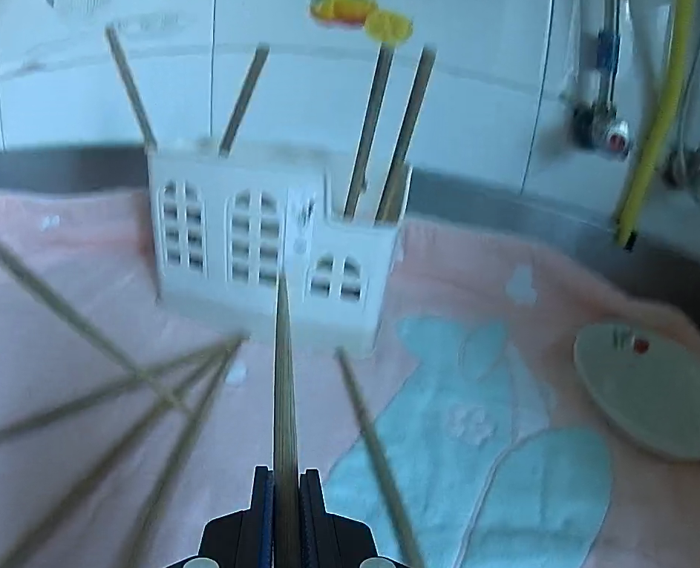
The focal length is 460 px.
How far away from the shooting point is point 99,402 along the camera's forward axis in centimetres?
26.1

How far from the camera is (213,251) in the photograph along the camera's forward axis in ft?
1.088

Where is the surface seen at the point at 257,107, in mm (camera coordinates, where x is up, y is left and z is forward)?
(186, 89, 445)

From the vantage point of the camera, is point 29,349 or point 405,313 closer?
point 29,349

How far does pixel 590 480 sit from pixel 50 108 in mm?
674

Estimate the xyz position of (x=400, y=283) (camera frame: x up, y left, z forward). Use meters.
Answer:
(0.001, -0.050, 0.455)

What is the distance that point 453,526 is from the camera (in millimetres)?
221

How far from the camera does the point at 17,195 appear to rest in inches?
18.91

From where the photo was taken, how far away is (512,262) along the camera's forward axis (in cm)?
44.1

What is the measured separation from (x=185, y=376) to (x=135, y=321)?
0.087 m

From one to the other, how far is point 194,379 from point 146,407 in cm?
4.1

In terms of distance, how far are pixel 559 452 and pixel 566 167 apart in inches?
11.23

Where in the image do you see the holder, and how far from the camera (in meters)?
[273, 242], 0.317 meters

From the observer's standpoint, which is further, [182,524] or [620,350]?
[620,350]

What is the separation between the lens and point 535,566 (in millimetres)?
200

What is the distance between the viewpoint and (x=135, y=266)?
42.9 centimetres

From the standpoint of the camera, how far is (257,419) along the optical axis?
27.3 cm

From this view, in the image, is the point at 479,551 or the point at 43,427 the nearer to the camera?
the point at 479,551
